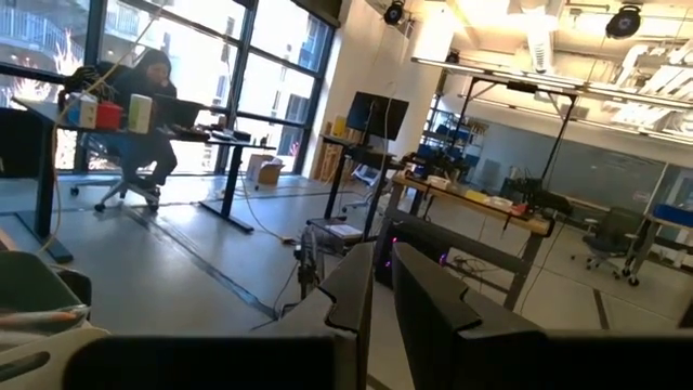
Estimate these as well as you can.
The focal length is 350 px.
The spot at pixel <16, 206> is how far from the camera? 2.37 metres.
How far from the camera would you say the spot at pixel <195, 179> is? 4.04 metres.
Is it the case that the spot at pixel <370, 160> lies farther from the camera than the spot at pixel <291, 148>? No.
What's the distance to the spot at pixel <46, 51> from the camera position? 2.79 metres.
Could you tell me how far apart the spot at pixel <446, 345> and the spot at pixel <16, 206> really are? 3.28 metres.
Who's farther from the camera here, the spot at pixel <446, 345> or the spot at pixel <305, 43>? The spot at pixel <305, 43>.
